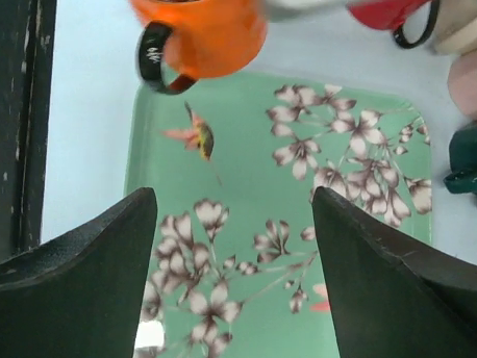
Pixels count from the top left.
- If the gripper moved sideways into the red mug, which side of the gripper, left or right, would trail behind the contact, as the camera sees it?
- left
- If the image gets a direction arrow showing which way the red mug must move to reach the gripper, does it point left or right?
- left
